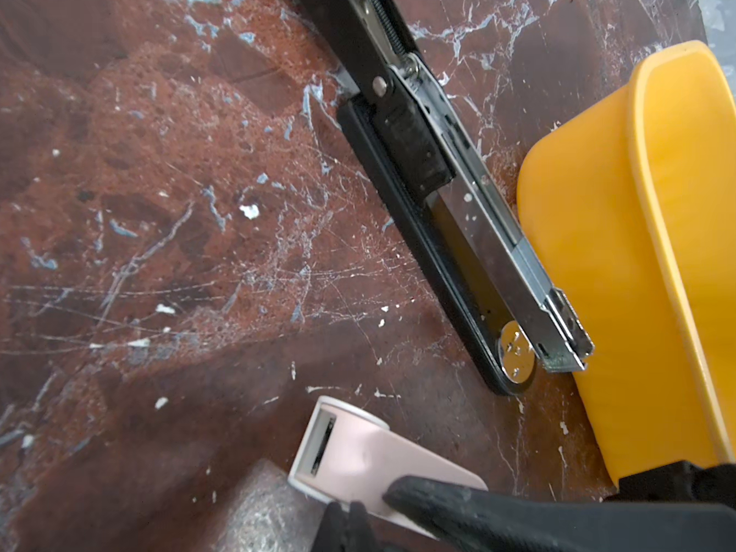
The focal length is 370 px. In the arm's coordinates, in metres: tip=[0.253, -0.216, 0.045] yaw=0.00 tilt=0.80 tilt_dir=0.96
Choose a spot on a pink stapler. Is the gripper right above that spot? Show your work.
Pink stapler: at (350, 458)
Where the gripper would land: (285, 488)
Gap right in the picture ≈ 0.008 m
Gap up in the picture ≈ 0.013 m
Picture right, in the arm's axes = (cos(yaw), sin(yaw)) = (cos(0.00), sin(0.00)) = (1.000, 0.000)
Picture up, in the arm's axes = (-sin(yaw), cos(yaw)) = (0.000, 1.000)
Move = gap right · picture right + gap up · picture up = 0.008 · (1.000, 0.000) + 0.013 · (0.000, 1.000) = (0.008, 0.013) m
Goal = tip + move = (0.253, -0.216) + (0.008, 0.013) = (0.261, -0.203) m
Distance to move = √(0.008² + 0.013²) = 0.015 m
Lined up (within 0.02 m)? 0.015 < 0.02, so yes
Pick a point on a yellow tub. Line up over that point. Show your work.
Yellow tub: at (592, 257)
Where the gripper would land: (285, 488)
Gap right in the picture ≈ 0.134 m
Gap up in the picture ≈ 0.086 m
Picture right, in the arm's axes = (cos(yaw), sin(yaw)) = (cos(0.00), sin(0.00)) = (1.000, 0.000)
Picture up, in the arm's axes = (-sin(yaw), cos(yaw)) = (0.000, 1.000)
Move = gap right · picture right + gap up · picture up = 0.134 · (1.000, 0.000) + 0.086 · (0.000, 1.000) = (0.134, 0.086) m
Goal = tip + move = (0.253, -0.216) + (0.134, 0.086) = (0.387, -0.130) m
Distance to move = √(0.134² + 0.086²) = 0.159 m
Lined up already (within 0.02 m)? 0.159 ≥ 0.02, so no
